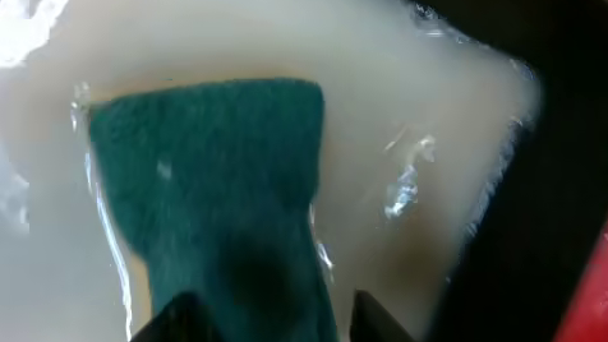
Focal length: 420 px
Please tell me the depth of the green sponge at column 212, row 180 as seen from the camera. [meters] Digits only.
0.105
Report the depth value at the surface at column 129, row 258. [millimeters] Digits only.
113
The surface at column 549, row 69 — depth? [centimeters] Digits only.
13.9
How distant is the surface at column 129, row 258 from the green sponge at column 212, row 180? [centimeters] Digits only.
3.4
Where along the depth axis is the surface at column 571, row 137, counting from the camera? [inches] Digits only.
5.1
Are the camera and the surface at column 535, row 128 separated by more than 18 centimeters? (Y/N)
N.
